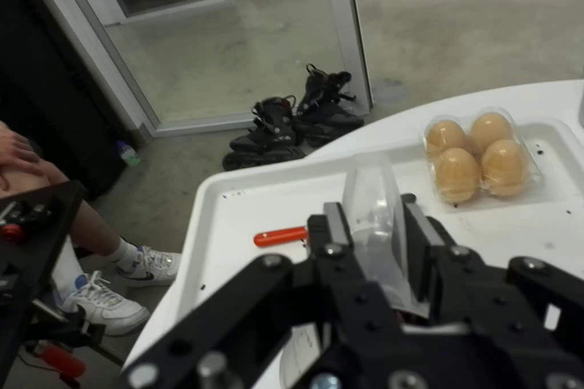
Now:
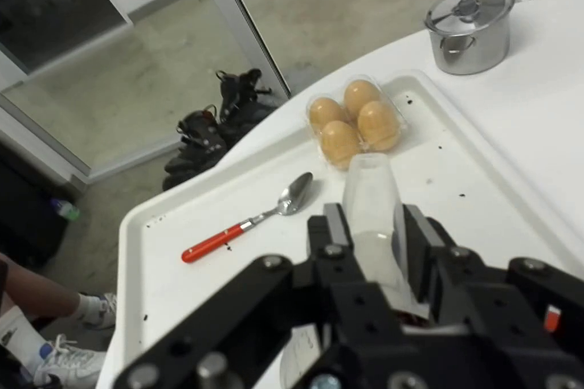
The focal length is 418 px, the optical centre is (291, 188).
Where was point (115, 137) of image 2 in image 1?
[191, 99]
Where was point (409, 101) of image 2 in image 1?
[540, 151]
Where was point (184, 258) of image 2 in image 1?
[256, 240]
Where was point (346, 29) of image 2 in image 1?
[447, 58]
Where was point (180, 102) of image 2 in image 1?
[261, 84]
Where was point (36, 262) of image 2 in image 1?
[88, 195]
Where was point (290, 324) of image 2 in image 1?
on the gripper
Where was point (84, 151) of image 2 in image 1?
[159, 104]
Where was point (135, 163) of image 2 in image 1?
[202, 129]
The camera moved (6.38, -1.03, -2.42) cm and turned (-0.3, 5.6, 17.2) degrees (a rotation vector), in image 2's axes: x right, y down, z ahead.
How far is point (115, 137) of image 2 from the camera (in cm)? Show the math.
In image 1: (191, 99)
Lens distortion: small
With the camera's turn undone = (191, 99) rotated by (0.3, -5.6, -17.2) degrees = (124, 135)
Parallax in x = 124 - 115 = 9 px, too small to triangulate
Depth by eye ≈ 250.1 cm
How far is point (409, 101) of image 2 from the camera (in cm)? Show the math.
In image 1: (540, 151)
Lens distortion: small
With the camera's turn undone = (540, 151) rotated by (0.3, -5.6, -17.2) degrees = (467, 88)
Parallax in x = 467 - 409 = 58 px
Pixels from centre = 467 - 291 = 176 px
Depth = (focal length * move right - pixels from centre * move ahead) / parallax = (418 * 6.38 - 176 * (-2.42)) / 58 = (2666.84 - (-425.92)) / 58 = 3092.76 / 58 = 53.3 cm
